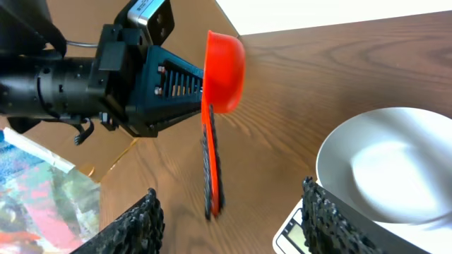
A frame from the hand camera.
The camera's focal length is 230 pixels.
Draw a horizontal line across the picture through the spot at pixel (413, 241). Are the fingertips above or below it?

above

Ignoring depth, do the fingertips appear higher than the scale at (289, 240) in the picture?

yes

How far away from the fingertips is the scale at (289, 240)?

0.220 metres

